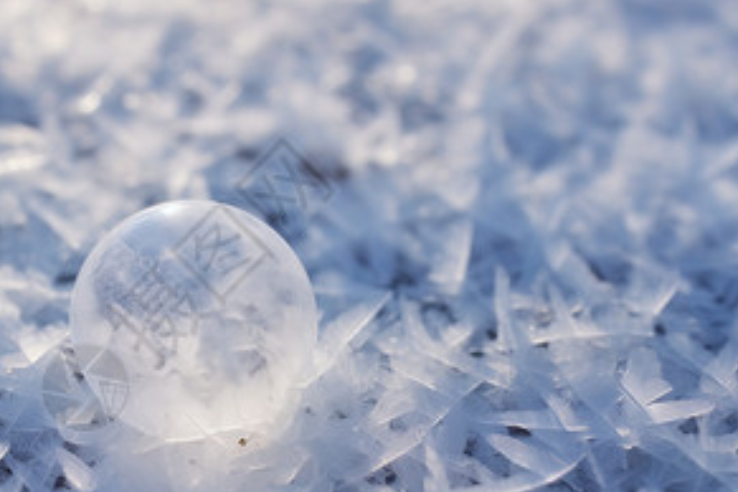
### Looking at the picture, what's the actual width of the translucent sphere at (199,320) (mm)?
Around 35 mm, I'd say.

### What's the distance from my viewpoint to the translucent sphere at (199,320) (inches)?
It's roughly 7.5 in from the lens.

